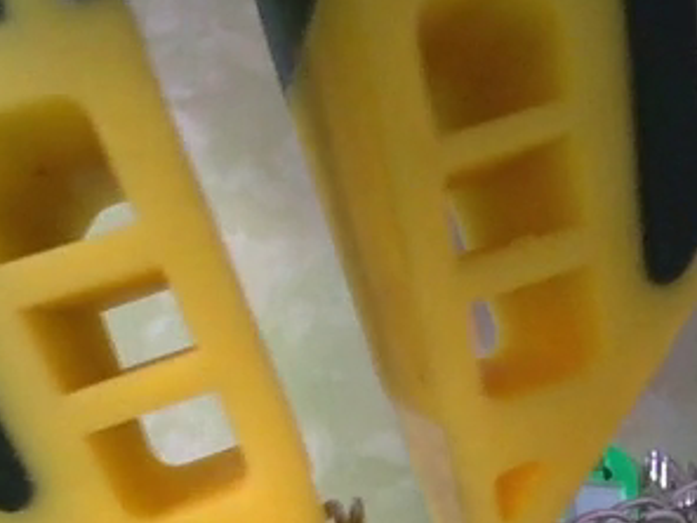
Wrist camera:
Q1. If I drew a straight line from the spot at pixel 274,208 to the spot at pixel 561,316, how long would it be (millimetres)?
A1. 189

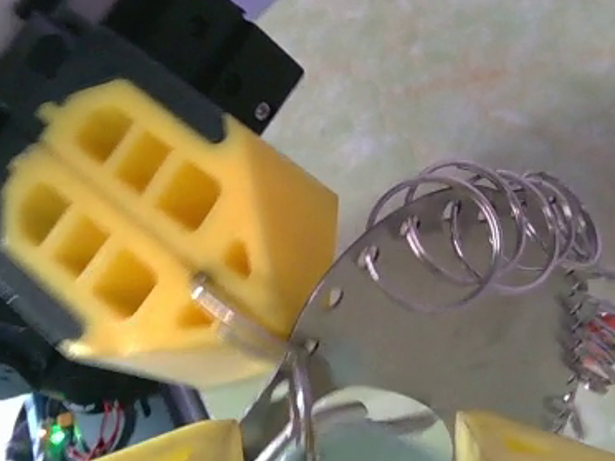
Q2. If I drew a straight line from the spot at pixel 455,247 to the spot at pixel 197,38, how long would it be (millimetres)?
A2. 89

